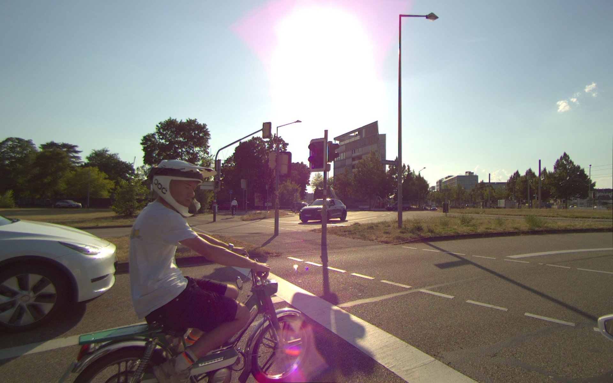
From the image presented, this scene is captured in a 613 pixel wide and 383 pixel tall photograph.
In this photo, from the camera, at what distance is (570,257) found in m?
7.79

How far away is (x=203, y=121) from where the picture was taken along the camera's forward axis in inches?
2888

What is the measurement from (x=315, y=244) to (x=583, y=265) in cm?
633

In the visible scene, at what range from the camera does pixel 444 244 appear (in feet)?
32.1

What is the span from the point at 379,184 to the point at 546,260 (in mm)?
64214

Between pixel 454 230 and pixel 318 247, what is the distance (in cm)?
630

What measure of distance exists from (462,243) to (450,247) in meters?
1.24

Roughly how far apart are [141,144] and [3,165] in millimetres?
30017

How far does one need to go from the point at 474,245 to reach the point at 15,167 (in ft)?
292

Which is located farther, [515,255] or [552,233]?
[552,233]

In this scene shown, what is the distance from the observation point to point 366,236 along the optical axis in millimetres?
11212

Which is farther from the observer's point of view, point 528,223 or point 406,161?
point 406,161

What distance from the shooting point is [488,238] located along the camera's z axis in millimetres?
11172

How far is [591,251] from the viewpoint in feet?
28.8

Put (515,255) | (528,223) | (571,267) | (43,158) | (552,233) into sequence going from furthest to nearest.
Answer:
(43,158), (528,223), (552,233), (515,255), (571,267)

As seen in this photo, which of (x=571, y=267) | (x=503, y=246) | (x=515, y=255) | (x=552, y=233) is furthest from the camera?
(x=552, y=233)

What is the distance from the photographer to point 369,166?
234 ft

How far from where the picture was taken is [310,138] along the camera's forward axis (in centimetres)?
983

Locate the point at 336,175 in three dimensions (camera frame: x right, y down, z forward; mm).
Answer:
(5723, -3627, 65931)

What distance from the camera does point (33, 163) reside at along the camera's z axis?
6669 centimetres

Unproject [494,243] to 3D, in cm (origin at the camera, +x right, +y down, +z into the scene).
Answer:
(584, 150, 990)

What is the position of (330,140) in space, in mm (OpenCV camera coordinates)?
(665, -1590, 9768)

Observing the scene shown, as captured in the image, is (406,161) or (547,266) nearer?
(547,266)
